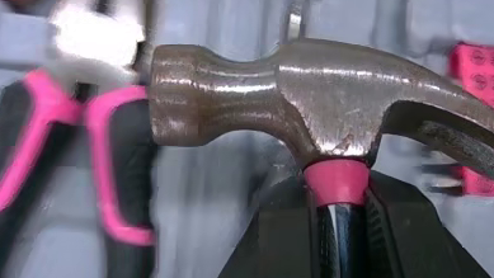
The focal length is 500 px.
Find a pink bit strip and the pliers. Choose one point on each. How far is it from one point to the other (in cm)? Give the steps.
Pink bit strip: pixel (55, 107), depth ≈ 13.7 cm
Pliers: pixel (98, 15), depth ≈ 14.7 cm
Difference in the image plane ≈ 2.9 cm
Depth difference = 14.7 - 13.7 = 1.0 cm
Distance = sqrt(difference in the image plane^2 + depth difference^2) = sqrt(2.9^2 + 1.0^2) = 3.1 cm
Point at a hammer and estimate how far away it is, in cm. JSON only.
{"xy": [327, 95], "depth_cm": 9.3}
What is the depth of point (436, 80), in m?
0.10
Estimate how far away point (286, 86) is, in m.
0.09
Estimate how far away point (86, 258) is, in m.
0.14
